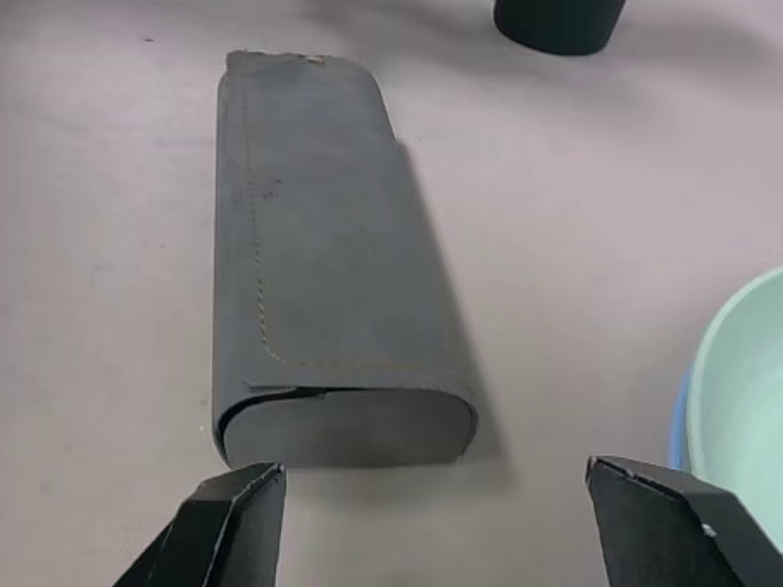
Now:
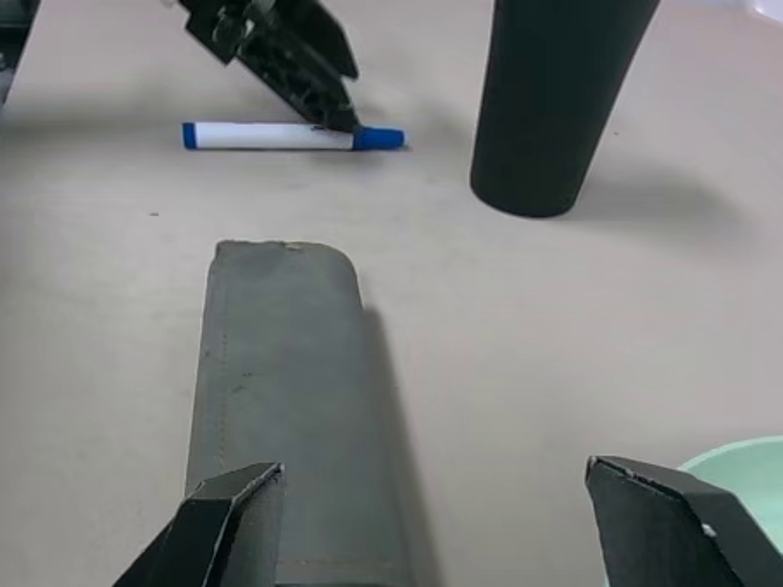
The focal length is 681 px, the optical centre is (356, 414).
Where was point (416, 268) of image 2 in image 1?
[442, 101]
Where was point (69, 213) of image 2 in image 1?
[52, 35]
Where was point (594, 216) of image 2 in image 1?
[629, 55]
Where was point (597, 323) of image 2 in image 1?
[639, 162]
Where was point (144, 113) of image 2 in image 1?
out of view
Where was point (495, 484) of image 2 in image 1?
[543, 315]
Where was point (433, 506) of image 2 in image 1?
[480, 335]
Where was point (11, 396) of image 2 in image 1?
[4, 220]
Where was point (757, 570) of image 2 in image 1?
on the gripper
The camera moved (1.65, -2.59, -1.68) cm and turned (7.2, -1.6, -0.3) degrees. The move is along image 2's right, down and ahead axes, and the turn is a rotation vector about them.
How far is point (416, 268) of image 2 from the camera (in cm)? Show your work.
Same point in image 1: (442, 101)
Lens distortion: small
With the camera's turn undone = (442, 101) rotated by (-7.2, 1.6, 0.3) degrees = (458, 199)
Parallax in y = 199 - 268 = -69 px
Pixels from centre = 199 - 414 = -215 px
Depth = (focal length × move down - pixels from centre × move ahead) / parallax = (681 × (-2.59) - (-215) × (-1.68)) / (-69) = (-1763.79 - 361.2) / (-69) = -2124.99 / (-69) = 30.8 cm
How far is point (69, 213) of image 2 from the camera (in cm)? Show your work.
Same point in image 1: (52, 35)
Lens distortion: small
With the camera's turn undone = (52, 35) rotated by (-7.2, 1.6, 0.3) degrees = (93, 142)
Parallax in y = 142 - 213 = -71 px
Pixels from centre = 142 - 414 = -272 px
Depth = (focal length × move down - pixels from centre × move ahead) / parallax = (681 × (-2.59) - (-272) × (-1.68)) / (-71) = (-1763.79 - 456.96) / (-71) = -2220.75 / (-71) = 31.3 cm
